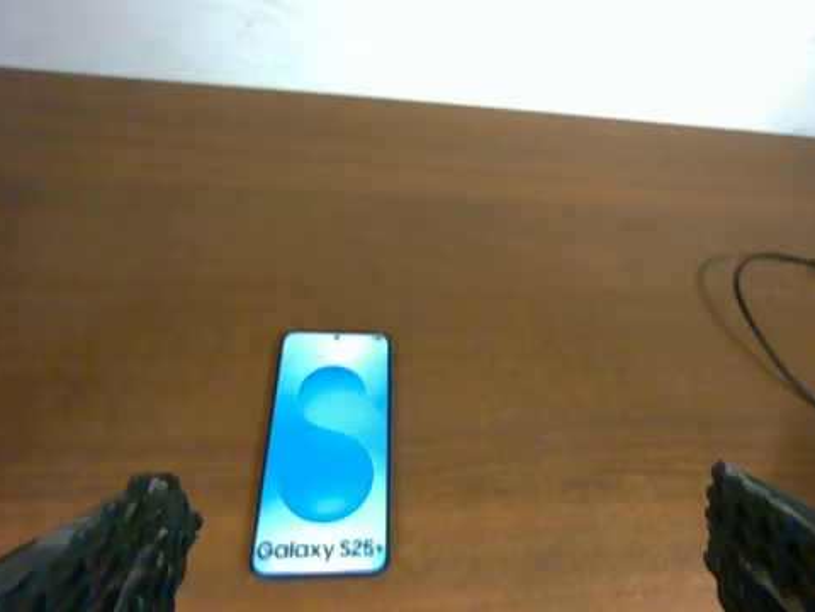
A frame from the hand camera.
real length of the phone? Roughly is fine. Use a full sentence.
The maximum extent of the phone is roughly 155 mm.
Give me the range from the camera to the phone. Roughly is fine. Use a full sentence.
The picture puts the phone at a depth of 317 mm.
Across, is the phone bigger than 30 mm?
yes
